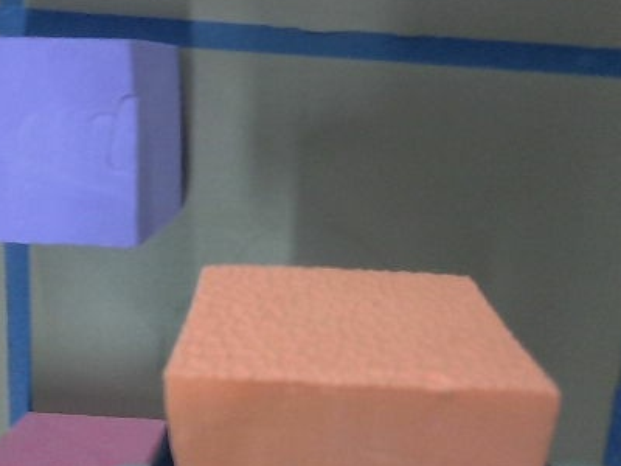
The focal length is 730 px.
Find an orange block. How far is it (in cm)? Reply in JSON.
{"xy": [360, 417], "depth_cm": 10.3}
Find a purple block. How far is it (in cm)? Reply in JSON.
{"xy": [61, 125], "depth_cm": 21.5}
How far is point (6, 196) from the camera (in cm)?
22.1
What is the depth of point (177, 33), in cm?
26.8
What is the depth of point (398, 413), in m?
0.102
